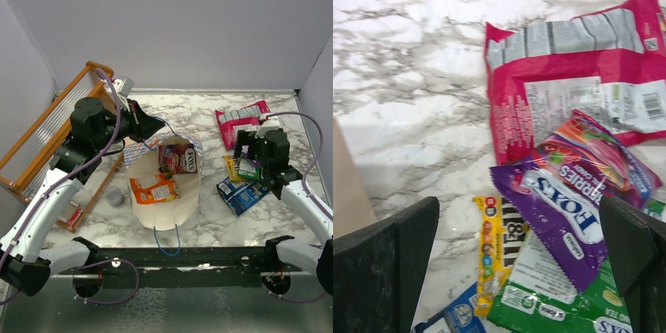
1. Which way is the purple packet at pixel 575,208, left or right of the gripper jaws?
Right
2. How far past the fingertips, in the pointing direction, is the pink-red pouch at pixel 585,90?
193 mm
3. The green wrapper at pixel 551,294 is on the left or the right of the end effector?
Right
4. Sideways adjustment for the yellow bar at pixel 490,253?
Left 33 mm
